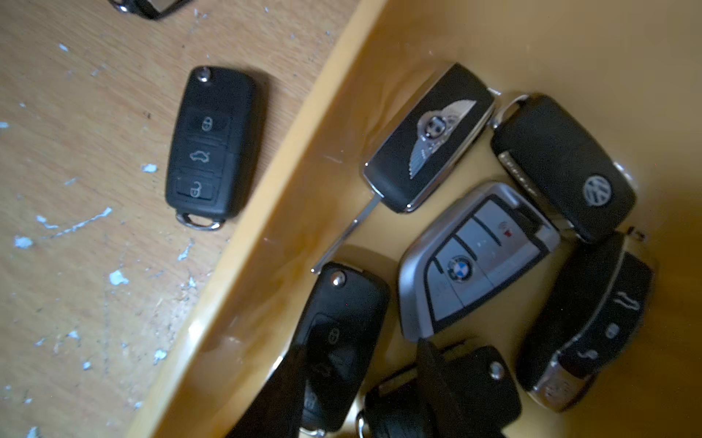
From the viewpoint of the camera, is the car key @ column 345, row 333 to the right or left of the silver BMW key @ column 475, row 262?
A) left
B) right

A)

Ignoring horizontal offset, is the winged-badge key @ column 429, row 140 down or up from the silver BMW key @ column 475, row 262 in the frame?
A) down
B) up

B)

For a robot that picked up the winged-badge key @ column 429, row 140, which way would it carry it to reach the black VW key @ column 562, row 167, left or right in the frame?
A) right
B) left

A)

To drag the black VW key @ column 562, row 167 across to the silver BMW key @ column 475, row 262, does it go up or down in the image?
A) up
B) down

B)

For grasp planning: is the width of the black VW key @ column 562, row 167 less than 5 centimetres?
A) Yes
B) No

A)

